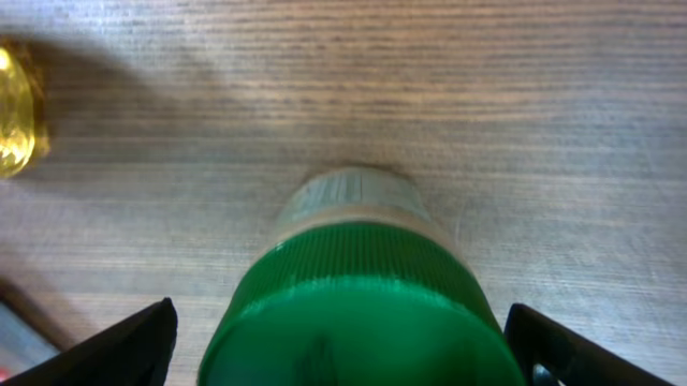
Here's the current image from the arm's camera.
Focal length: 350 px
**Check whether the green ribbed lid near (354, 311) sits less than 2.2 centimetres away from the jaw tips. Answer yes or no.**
no

